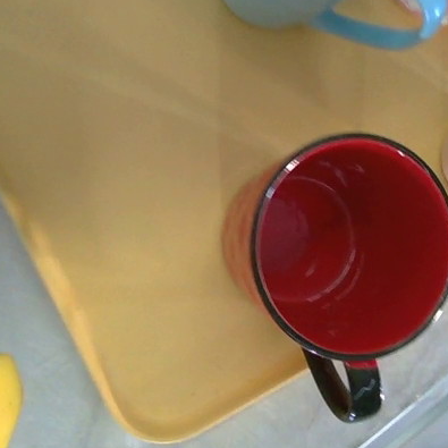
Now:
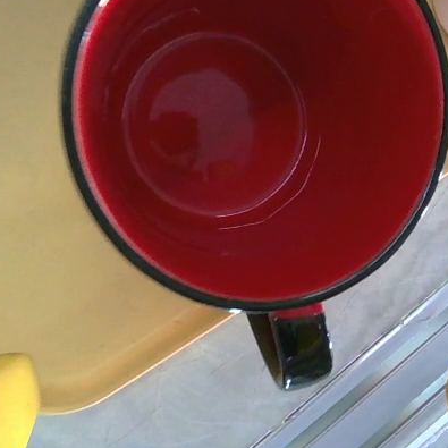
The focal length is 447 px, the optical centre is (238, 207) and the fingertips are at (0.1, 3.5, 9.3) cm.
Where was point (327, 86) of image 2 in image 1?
[375, 222]
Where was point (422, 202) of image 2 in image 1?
[441, 301]
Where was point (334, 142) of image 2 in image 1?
[375, 256]
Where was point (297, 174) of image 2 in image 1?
[350, 274]
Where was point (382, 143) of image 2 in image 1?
[414, 262]
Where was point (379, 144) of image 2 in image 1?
[412, 262]
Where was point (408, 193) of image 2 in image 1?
[431, 295]
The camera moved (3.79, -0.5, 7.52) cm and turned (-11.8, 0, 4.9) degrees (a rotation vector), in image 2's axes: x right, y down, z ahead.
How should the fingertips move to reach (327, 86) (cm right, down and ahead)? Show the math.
Same point in image 1: (375, 222)
Lens distortion: small
With the camera's turn undone = (375, 222) rotated by (11.8, 0, -4.9) degrees = (374, 117)
Parallax in x = 374 − 327 = 47 px
Pixels from centre = 374 − 238 = 136 px
Depth = (focal length × move right − pixels from centre × move ahead) ÷ parallax = (447 × 3.79 − 136 × 7.52) ÷ 47 = (1694.13 − 1022.72) ÷ 47 = 671.41 ÷ 47 = 14.3 cm
Right of the camera = (x − centre x) × depth ÷ focal length = (327 − 238) × 14.3 ÷ 447 = 2.8 cm
Down from the camera = (y − centre y) × depth ÷ focal length = (86 − 207) × 14.3 ÷ 447 = -3.9 cm
From the fingertips = (right, down, depth) − fingertips = (2.8, -3.9, 14.3) − (0.1, 3.5, 9.3) = (2.7, -7.4, 5.0) cm
Would the fingertips close on that exact spot? no
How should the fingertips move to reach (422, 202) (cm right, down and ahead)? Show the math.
Same point in image 1: (441, 301)
Lens distortion: small, but there's too little parallax to triangulate reliably
Depth by eye ≈ 10.8 cm
Right of the camera = (x − centre x) × depth ÷ focal length = (422 − 238) × 10.8 ÷ 447 = 4.4 cm
Down from the camera = (y − centre y) × depth ÷ focal length = (202 − 207) × 10.8 ÷ 447 = -0.1 cm
From the fingertips = (right, down, depth) − fingertips = (4.4, -0.1, 10.8) − (0.1, 3.5, 9.3) = (4.3, -3.6, 1.5) cm
Would the fingertips close on that exact spot? no
